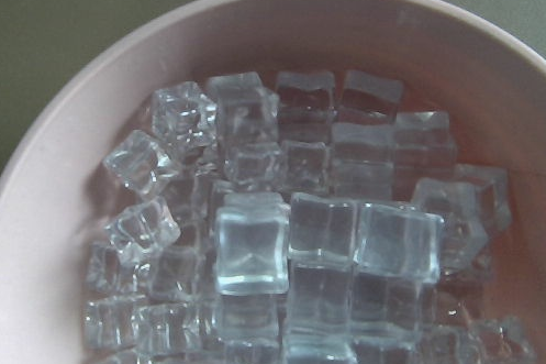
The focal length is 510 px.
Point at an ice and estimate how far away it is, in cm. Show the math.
Pixel: (140, 161)
Edge pixels: (120, 142), (164, 186)
Apparent span = sqrt((164 - 120)**2 + (186 - 142)**2) = 62 px
Real span ~ 2.3 cm
Distance from the camera = focal length * real span / apparent span = 510 * 2.3 / 62 = 18.9 cm
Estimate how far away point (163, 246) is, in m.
0.194
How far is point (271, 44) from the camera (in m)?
0.181
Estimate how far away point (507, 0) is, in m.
0.245
